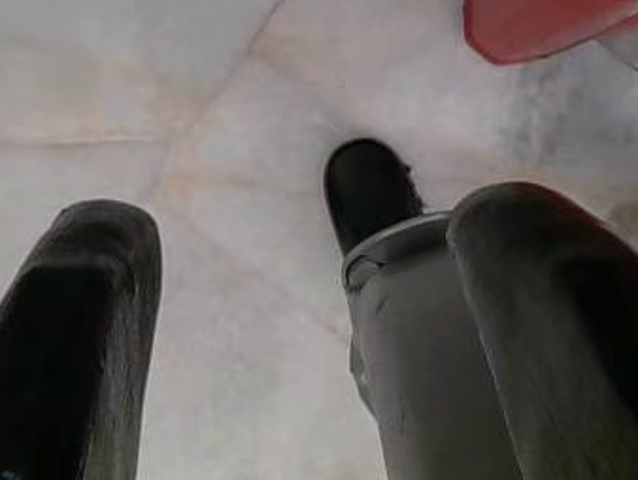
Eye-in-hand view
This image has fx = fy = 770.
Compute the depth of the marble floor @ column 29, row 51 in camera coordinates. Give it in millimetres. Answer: 625 millimetres.
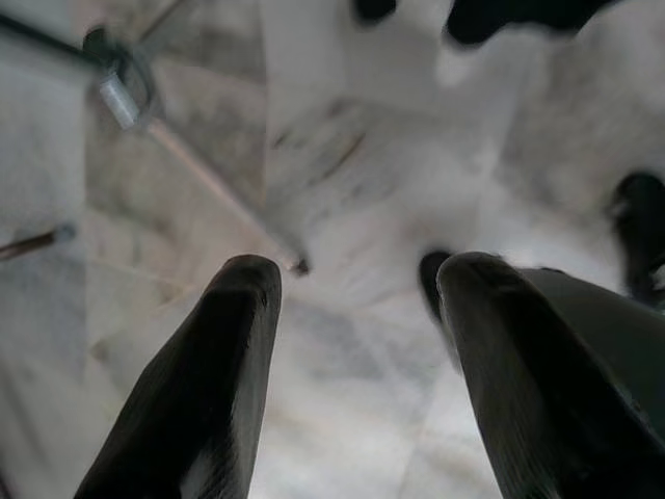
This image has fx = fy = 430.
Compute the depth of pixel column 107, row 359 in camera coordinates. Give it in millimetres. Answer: 807 millimetres.
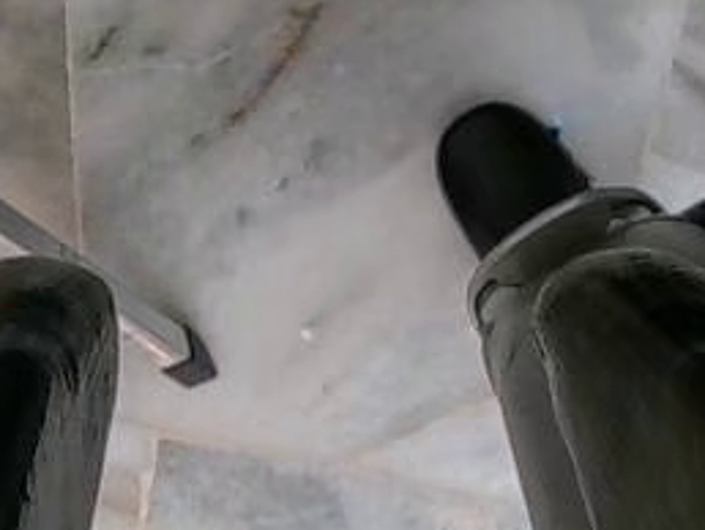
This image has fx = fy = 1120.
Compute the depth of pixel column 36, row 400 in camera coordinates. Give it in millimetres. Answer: 71 millimetres.
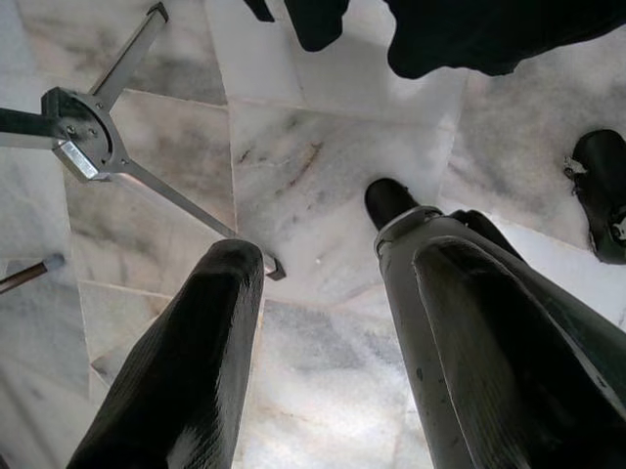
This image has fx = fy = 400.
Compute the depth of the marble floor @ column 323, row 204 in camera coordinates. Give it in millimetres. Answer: 649 millimetres.
